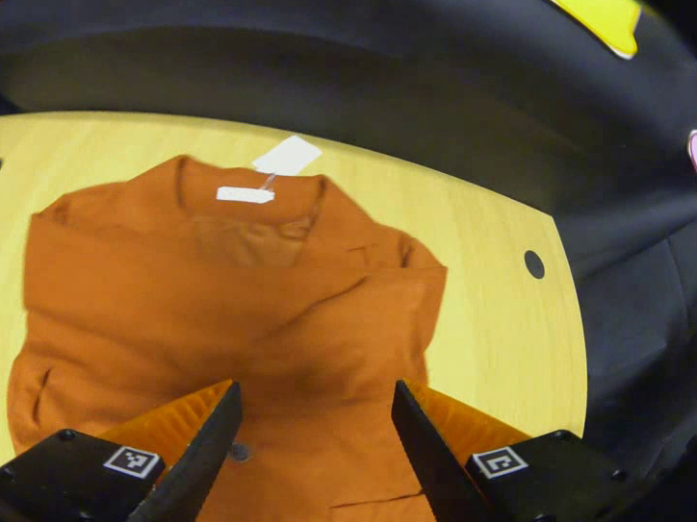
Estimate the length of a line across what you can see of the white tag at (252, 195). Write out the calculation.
True size ≈ 6.8 cm
Edge pixels: (216, 192), (273, 197)
Size in the image = √((273 − 216)² + (197 − 192)²) = 57 px
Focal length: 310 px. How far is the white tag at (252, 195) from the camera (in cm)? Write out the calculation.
Depth = focal length × true size ÷ size in the image = 310 × 6.8 ÷ 57 = 37.0 cm
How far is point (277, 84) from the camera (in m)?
0.318
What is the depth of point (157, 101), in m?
0.343
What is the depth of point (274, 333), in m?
0.286
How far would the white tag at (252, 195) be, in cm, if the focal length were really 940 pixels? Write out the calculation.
Depth = focal length × true size ÷ size in the image = 940 × 6.8 ÷ 57 = 112.1 cm
